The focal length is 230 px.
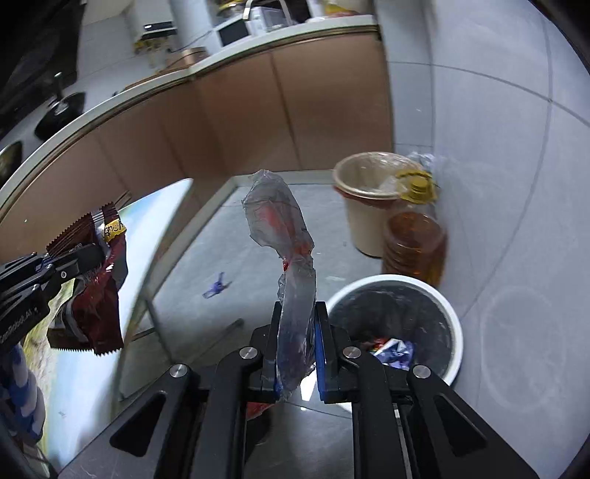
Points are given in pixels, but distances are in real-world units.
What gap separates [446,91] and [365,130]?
19.45 inches

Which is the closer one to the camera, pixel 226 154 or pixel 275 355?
pixel 275 355

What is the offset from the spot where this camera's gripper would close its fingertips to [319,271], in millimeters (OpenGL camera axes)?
(70, -33, -635)

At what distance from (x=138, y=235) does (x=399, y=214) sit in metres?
0.575

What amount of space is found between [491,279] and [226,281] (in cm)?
80.4

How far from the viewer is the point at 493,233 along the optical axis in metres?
0.235

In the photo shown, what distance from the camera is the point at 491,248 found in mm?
239

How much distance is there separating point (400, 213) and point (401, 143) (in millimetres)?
335

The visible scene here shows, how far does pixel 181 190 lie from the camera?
374mm

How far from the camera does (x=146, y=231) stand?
0.312 m

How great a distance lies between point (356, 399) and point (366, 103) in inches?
38.26

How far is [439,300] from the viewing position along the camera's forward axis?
0.328 m

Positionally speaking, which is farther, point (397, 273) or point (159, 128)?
point (159, 128)

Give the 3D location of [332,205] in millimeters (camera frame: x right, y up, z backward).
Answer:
(150, 203, -997)

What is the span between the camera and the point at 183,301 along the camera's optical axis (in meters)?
0.797

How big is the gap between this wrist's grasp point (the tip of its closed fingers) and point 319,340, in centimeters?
4.1

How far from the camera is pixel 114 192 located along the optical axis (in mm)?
622

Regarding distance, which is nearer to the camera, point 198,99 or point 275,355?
point 275,355

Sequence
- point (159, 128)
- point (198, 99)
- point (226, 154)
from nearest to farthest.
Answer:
point (159, 128) → point (198, 99) → point (226, 154)

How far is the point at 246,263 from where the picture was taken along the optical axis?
86.6 cm

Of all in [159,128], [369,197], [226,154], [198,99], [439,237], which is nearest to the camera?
[439,237]

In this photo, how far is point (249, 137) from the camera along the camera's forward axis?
1038 mm

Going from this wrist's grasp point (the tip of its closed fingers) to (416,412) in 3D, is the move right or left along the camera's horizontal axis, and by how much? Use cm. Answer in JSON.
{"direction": "right", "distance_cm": 3.4}

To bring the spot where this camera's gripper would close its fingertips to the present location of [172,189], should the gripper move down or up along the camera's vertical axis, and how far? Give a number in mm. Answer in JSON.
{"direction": "up", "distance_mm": 158}

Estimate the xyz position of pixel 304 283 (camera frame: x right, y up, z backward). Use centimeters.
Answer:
(0.3, -1.5, -10.5)

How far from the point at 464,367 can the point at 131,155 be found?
1152mm

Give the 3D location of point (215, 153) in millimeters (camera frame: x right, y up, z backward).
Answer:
(-460, 534, -1108)
